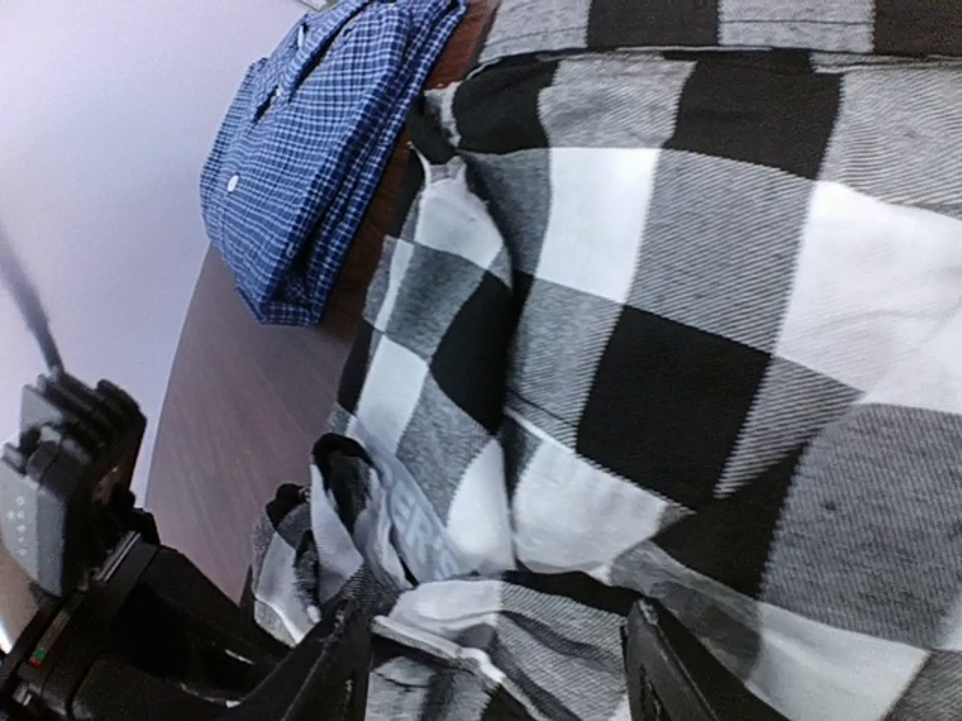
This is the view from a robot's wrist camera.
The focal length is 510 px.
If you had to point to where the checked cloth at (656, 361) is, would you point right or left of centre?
Right.
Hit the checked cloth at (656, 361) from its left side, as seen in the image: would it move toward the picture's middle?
No.
